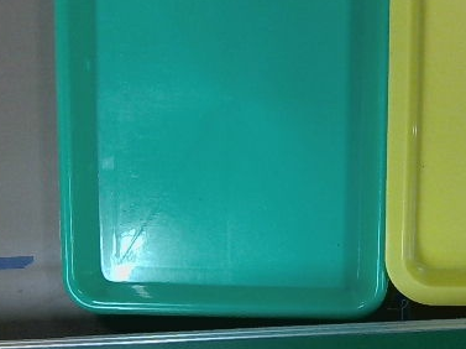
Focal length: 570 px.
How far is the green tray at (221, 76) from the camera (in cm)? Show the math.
Physical size: about 24.9 cm
Edges: (59, 134), (385, 134)
Size in the image = 385 - 59 = 326 px
Distance = focal length * physical size / size in the image = 570 * 24.9 / 326 = 43.5 cm
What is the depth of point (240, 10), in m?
0.441
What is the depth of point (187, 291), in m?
0.461
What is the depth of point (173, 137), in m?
0.455
